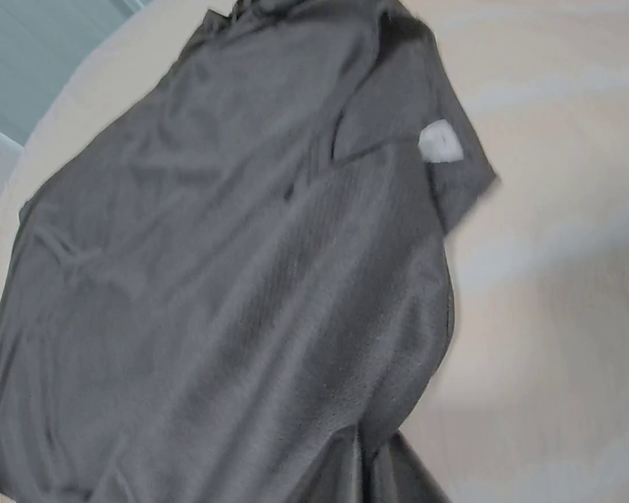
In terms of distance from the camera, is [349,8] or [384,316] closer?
[384,316]

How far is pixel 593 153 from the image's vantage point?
0.087 meters

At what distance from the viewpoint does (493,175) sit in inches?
4.03

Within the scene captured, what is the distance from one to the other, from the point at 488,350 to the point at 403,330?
3.0 cm

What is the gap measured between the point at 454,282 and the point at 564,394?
2.08 inches

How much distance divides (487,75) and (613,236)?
9.9 centimetres

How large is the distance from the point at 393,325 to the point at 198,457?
9.3 cm

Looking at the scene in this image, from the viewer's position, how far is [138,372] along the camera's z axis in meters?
0.140

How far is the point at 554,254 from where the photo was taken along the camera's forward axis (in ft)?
0.273

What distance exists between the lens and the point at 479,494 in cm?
6.3

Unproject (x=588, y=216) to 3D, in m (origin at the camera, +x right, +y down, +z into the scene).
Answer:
(0.100, -0.015, 0.081)

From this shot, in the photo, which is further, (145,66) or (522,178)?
(145,66)

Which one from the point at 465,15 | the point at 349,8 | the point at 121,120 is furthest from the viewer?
the point at 121,120

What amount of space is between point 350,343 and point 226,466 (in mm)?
72

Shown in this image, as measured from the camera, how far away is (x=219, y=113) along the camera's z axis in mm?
194

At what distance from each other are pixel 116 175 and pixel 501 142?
0.919ft

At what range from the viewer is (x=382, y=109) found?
13.7 centimetres

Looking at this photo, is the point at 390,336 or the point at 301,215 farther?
the point at 301,215

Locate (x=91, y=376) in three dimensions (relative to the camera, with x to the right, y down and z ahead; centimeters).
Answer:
(-14.4, 7.5, 15.7)

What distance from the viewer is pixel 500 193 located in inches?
3.92

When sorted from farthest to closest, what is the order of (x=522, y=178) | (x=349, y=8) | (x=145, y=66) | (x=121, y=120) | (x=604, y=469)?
1. (x=145, y=66)
2. (x=121, y=120)
3. (x=349, y=8)
4. (x=522, y=178)
5. (x=604, y=469)

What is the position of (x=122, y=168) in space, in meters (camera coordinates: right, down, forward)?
(-0.164, -0.071, 0.230)

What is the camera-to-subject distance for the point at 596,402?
5.9 cm
